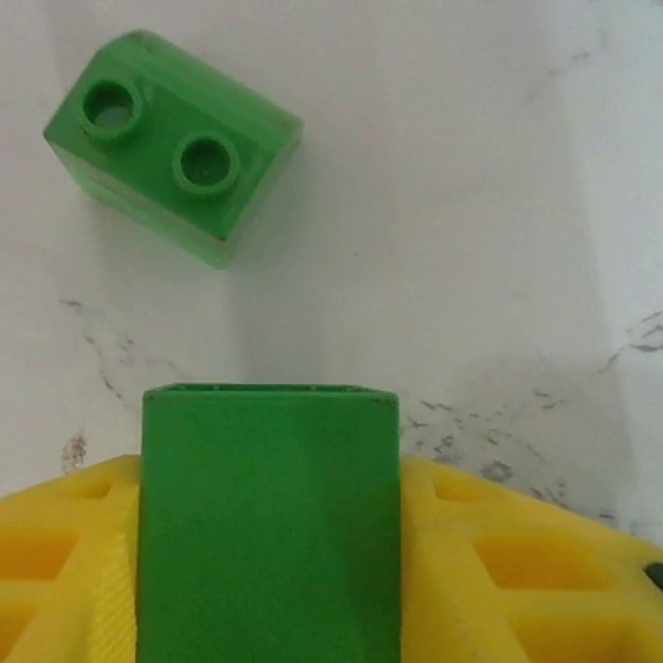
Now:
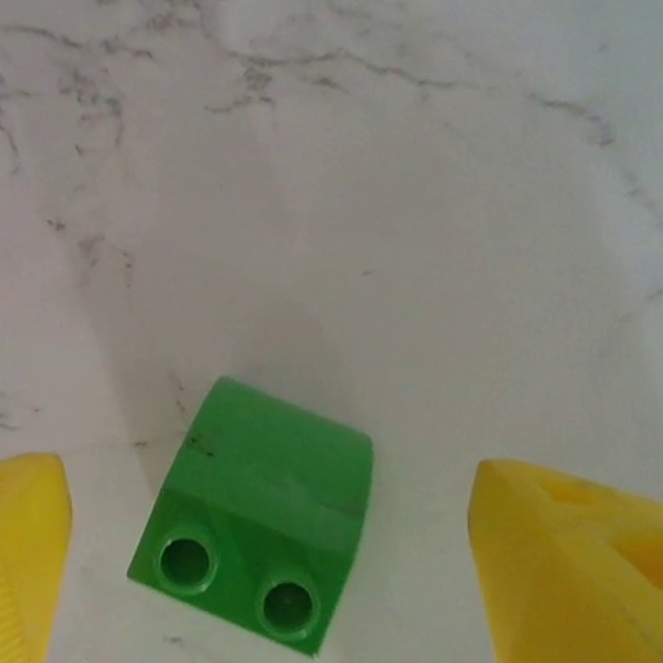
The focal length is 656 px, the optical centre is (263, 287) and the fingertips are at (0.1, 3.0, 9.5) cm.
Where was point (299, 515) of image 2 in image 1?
[229, 113]
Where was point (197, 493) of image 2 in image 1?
[130, 63]
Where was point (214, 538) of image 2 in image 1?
[140, 93]
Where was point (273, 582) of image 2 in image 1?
[194, 135]
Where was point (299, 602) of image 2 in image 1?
[218, 172]
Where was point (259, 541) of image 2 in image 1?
[186, 118]
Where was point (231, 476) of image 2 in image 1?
[165, 65]
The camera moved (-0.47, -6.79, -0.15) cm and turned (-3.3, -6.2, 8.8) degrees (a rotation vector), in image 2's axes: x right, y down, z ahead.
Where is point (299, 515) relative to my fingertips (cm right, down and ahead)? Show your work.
In image 1: (229, 113)
Lens distortion: small
Without the rotation = (229, 113) rotated by (3.3, 6.2, -8.8) degrees = (270, 74)
Parallax in y = 74 - 515 = -441 px
Pixels from centre = 74 - 287 = -213 px
Depth = (focal length * move down - pixels from centre * move ahead) / parallax = (656 * (-6.79) - (-213) * (-0.15)) / (-441) = (-4454.24 - 31.95) / (-441) = -4486.19 / (-441) = 10.2 cm
Right of the camera = (x - centre x) * depth / focal length = (299 - 263) * 10.2 / 656 = 0.6 cm
Down from the camera = (y - centre y) * depth / focal length = (515 - 287) * 10.2 / 656 = 3.5 cm
From the fingertips = (right, down, depth) - fingertips = (0.6, 3.5, 10.2) - (0.1, 3.0, 9.5) = (0.5, 0.5, 0.7) cm
Would closing now pinch that exact spot? yes
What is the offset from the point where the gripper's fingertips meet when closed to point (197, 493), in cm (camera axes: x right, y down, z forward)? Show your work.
In image 1: (130, 63)
Lens distortion: small
Without the rotation = (130, 63) rotated by (3.3, 6.2, -8.8) degrees = (165, 43)
Parallax in y = 43 - 493 = -450 px
Pixels from centre = 43 - 287 = -244 px
Depth = (focal length * move down - pixels from centre * move ahead) / parallax = (656 * (-6.79) - (-244) * (-0.15)) / (-450) = (-4454.24 - 36.6) / (-450) = -4490.84 / (-450) = 10.0 cm
Right of the camera = (x - centre x) * depth / focal length = (197 - 263) * 10.0 / 656 = -1.0 cm
Down from the camera = (y - centre y) * depth / focal length = (493 - 287) * 10.0 / 656 = 3.1 cm
From the fingertips = (right, down, depth) - fingertips = (-1.0, 3.1, 10.0) - (0.1, 3.0, 9.5) = (-1.1, 0.1, 0.5) cm
Would closing now pinch that exact spot? yes
